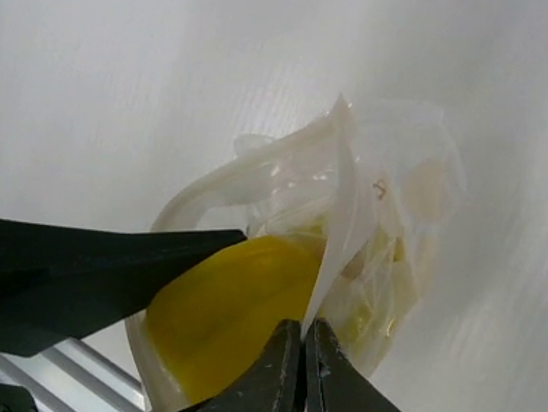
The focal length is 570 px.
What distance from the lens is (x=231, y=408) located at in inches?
3.43

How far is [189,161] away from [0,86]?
0.521 feet

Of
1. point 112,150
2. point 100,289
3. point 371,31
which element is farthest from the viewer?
point 112,150

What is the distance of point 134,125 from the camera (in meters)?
0.33

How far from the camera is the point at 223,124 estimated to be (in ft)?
1.00

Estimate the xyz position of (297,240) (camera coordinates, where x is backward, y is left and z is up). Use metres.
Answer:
(-0.159, -0.007, -0.010)

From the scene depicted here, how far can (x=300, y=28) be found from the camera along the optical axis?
0.28 metres

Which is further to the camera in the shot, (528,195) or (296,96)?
(296,96)

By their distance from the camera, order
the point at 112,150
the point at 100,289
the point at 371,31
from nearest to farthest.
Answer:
the point at 100,289
the point at 371,31
the point at 112,150

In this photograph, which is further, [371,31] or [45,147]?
[45,147]

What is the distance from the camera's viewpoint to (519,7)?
233 mm

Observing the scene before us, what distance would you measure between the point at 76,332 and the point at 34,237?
47 mm

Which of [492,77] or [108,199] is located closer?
[492,77]

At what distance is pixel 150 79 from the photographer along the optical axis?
32.8 cm

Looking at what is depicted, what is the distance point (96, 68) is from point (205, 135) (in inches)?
3.45

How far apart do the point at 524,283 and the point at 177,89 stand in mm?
204

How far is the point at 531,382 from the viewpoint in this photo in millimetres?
229

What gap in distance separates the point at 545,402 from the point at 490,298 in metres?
0.05

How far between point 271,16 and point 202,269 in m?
0.17

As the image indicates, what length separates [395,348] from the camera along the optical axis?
0.850 ft

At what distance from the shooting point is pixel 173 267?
6.46 inches

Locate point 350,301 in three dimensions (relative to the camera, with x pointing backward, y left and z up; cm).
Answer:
(-15.0, -2.0, -2.6)

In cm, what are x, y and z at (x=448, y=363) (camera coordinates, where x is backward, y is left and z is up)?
(-24.7, -7.9, -7.1)
